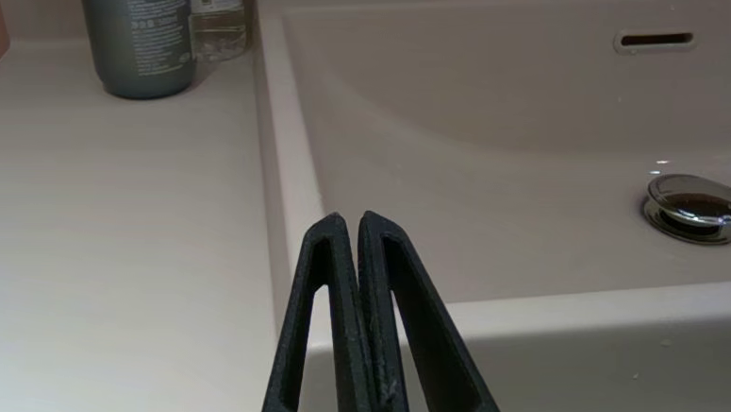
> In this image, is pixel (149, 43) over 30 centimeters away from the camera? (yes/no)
Yes
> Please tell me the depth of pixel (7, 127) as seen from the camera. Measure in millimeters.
409 millimeters, roughly.
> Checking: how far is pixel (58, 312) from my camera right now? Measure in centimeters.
I'd estimate 27.2 centimeters.
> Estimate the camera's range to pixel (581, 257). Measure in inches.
Looks like 16.8 inches.
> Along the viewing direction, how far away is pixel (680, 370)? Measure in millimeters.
The depth is 212 millimeters.
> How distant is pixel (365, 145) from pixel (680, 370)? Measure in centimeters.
29.6 centimeters
